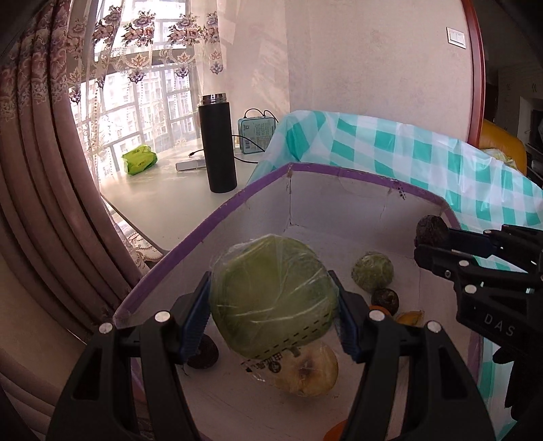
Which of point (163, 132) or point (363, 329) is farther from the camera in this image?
point (163, 132)

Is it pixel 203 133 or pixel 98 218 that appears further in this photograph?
pixel 98 218

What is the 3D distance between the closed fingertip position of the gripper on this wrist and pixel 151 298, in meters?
0.104

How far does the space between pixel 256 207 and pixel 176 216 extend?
20.7cm

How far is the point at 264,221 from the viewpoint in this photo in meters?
0.296

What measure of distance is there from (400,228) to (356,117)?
1.280 ft

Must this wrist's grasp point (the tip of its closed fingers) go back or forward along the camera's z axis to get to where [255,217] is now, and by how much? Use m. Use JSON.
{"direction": "forward", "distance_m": 0.143}

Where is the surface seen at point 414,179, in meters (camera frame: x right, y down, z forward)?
(0.375, -0.115, 0.444)

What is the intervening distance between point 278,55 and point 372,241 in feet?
2.602

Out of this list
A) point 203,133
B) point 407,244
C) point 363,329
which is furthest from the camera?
point 203,133

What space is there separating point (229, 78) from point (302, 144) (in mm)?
764

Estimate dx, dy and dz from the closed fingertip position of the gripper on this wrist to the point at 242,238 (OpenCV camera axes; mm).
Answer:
(-35, -16, 131)

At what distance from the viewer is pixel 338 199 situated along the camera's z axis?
31.0 cm

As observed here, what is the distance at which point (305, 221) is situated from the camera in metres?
0.357

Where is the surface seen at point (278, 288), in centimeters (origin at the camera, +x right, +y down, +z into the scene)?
(0.3, 2.9, 9.1)

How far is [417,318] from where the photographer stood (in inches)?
5.91

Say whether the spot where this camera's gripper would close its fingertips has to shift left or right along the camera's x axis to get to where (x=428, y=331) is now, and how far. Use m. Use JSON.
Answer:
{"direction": "right", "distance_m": 0.062}

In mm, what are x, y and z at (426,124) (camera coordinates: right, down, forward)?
(682, -434, 654)

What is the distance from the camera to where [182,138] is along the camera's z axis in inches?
42.84

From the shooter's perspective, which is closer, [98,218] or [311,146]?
[311,146]

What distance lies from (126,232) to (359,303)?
1.069 m

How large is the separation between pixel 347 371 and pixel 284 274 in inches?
6.70

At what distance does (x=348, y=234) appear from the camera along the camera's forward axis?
0.329m

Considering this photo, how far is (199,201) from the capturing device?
43.4cm

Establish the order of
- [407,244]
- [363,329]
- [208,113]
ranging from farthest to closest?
[208,113] → [407,244] → [363,329]

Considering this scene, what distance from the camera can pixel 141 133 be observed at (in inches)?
34.09

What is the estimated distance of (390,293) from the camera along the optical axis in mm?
215
